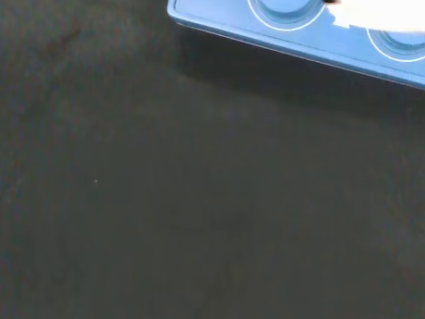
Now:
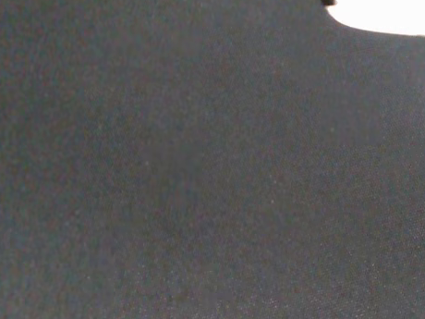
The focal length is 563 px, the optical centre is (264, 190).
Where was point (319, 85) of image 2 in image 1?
[306, 227]
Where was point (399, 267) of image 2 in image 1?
out of view
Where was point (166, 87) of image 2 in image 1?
[200, 234]
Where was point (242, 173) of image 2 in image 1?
[255, 292]
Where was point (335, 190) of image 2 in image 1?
[322, 302]
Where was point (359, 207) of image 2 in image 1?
[341, 313]
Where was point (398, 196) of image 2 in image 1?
[368, 304]
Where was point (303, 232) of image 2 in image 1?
out of view
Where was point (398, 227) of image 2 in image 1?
out of view
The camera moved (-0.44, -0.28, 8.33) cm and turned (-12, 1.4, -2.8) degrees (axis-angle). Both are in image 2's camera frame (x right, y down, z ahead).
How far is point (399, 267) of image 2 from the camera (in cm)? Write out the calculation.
Match in image 1: out of view, so can't triangulate
Depth ≈ 19.4 cm
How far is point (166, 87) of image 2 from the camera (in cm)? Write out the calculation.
Match in image 1: (200, 234)
Lens distortion: small
Without the rotation = (200, 234) rotated by (12, -1.4, 2.8) degrees = (186, 112)
Disparity in y = 112 − 87 = 25 px
Pixels from centre = 112 − 190 = -78 px
Depth = (focal length × move down − pixels from centre × move ahead) / disparity = (563 × (-0.28) − (-78) × 8.33) / 25 = (-157.64 − (-649.74)) / 25 = 492.1 / 25 = 19.7 cm
